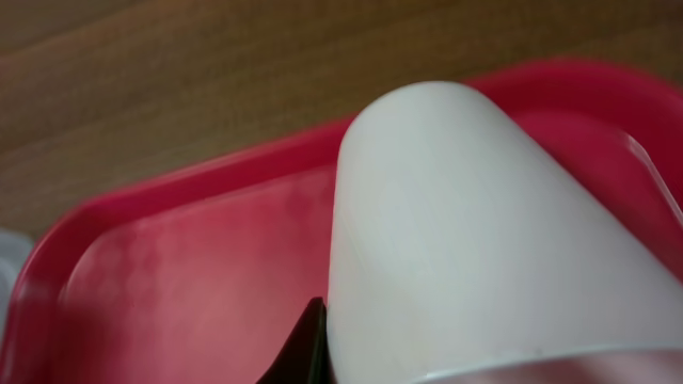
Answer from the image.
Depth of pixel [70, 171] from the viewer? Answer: Approximately 8.4 inches.
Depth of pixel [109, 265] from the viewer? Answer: Approximately 7.0 inches.
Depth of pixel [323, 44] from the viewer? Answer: Approximately 7.5 inches.
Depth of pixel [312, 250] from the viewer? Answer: Approximately 5.9 inches.
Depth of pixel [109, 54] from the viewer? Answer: Approximately 9.5 inches.
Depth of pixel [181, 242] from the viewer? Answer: Approximately 6.7 inches.
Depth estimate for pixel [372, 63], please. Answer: Estimated at 7.0 inches.
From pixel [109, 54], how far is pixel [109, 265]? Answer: That's roughly 6.1 inches.
